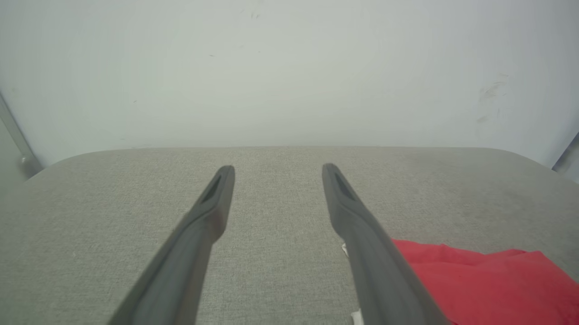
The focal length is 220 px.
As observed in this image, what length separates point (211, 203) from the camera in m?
0.078

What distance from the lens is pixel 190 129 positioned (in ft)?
2.070

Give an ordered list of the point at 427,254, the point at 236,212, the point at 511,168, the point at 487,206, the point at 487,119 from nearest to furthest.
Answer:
the point at 427,254 → the point at 236,212 → the point at 487,206 → the point at 511,168 → the point at 487,119

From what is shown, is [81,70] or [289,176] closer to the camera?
[289,176]

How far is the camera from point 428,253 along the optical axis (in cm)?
23.1

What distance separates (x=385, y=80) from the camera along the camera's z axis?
62.4cm

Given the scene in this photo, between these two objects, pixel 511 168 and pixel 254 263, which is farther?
pixel 511 168

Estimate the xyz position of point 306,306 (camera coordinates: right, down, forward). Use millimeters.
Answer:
(16, 142, 201)

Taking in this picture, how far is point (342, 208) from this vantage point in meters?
0.079

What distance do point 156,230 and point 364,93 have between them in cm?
59.4

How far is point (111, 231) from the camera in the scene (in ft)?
0.839

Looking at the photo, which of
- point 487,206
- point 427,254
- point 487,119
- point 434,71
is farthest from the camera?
point 487,119

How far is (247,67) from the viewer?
22.26 inches

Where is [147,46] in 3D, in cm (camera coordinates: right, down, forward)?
(-33.7, -25.7, 51.7)

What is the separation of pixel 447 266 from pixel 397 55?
55.7 centimetres

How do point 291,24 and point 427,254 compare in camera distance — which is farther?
point 291,24

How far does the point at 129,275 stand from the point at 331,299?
201 millimetres

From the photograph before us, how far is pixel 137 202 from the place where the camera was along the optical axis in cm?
30.1

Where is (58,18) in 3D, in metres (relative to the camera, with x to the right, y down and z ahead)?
(-0.523, -0.307, 0.466)

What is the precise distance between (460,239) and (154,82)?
0.695 metres

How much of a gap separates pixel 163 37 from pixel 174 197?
414 millimetres

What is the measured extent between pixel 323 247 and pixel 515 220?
300 mm

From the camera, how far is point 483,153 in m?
0.520
